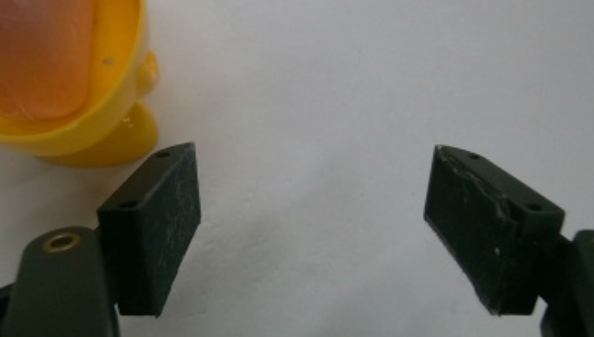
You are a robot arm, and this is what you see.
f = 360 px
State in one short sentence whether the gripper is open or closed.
The gripper is open.
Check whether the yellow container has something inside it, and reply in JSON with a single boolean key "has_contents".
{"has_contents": true}
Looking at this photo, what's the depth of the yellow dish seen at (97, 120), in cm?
9.4
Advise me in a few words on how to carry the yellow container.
Hold it gently and keep it level.
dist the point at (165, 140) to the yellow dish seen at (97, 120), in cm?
5.9
